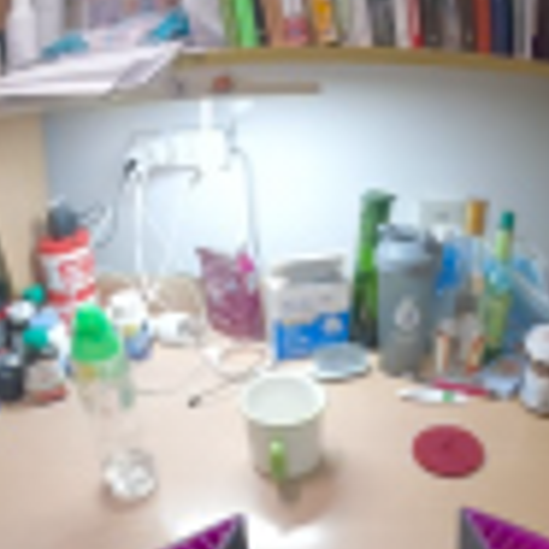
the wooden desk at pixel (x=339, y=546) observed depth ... 48 centimetres
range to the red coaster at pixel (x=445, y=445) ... 60 centimetres
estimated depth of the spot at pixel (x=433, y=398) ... 69 centimetres
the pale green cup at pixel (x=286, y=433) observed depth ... 53 centimetres
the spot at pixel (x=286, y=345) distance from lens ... 79 centimetres
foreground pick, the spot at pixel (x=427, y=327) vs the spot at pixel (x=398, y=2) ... the spot at pixel (x=398, y=2)
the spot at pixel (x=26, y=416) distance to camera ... 69 centimetres
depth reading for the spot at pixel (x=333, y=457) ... 60 centimetres
